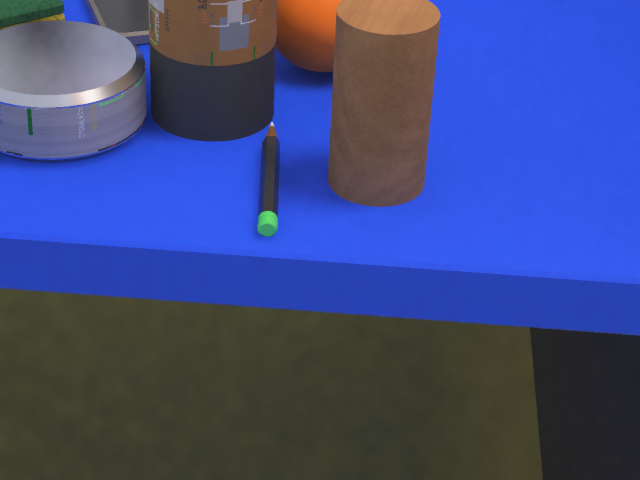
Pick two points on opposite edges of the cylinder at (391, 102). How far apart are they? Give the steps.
True size ~ 4.3 cm
Endpoints: (332, 99), (431, 105)
Size in the image = sqrt((431 - 332)**2 + (105 - 99)**2) = 99 px
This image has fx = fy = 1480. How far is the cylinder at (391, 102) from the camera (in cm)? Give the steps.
Distance = focal length * true size / size in the image = 1480 * 4.3 / 99 = 64.3 cm
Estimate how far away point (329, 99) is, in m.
0.740
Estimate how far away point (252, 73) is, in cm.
68.9
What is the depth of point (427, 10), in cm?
63.3
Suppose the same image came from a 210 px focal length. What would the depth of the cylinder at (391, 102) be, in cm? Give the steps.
Distance = focal length * true size / size in the image = 210 * 4.3 / 99 = 9.1 cm
